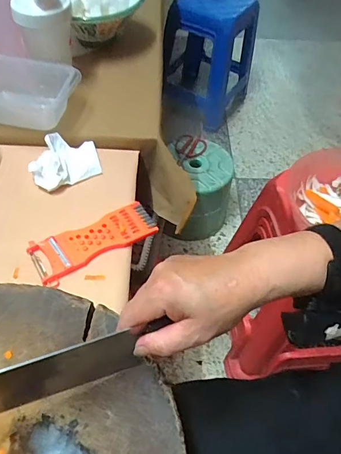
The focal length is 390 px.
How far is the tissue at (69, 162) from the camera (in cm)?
58.4
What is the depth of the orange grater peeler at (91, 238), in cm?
51.7
